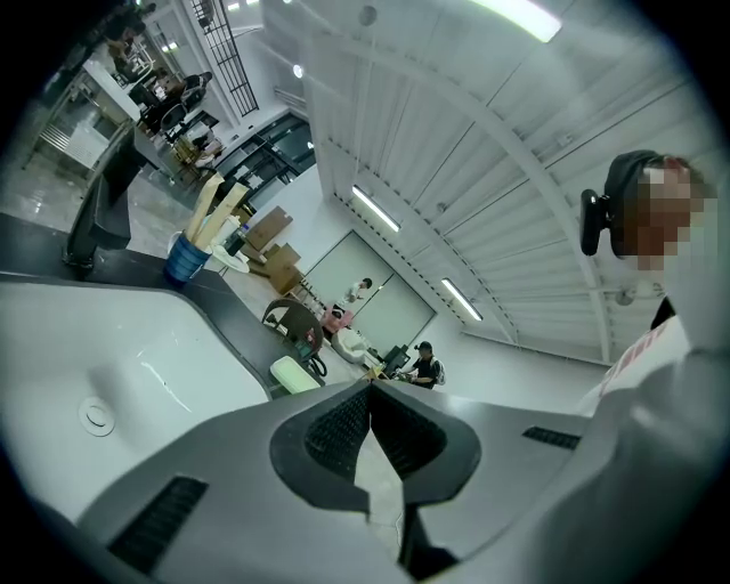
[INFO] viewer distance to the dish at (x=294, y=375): 0.34 meters
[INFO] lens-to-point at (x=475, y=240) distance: 2.22 meters
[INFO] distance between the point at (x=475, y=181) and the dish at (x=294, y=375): 2.33 meters
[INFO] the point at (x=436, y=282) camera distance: 4.28 meters
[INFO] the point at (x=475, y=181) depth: 1.54 meters
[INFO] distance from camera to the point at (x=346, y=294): 3.36 meters
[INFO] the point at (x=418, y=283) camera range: 4.79 meters
